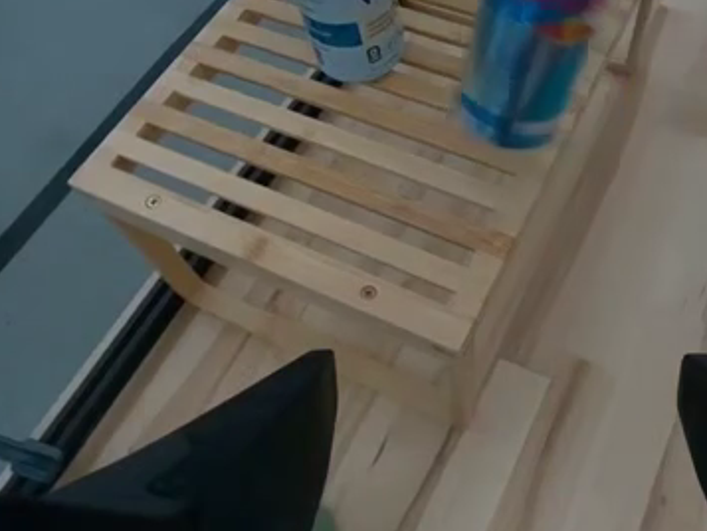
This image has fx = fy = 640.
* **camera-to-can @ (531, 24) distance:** 24.4cm
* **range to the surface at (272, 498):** 7.8cm
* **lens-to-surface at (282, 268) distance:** 35.2cm
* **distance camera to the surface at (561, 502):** 42.1cm
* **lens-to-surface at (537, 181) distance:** 35.0cm
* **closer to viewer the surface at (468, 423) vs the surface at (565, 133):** the surface at (565, 133)
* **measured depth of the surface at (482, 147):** 36.7cm
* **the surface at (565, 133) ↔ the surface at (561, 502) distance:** 24.9cm
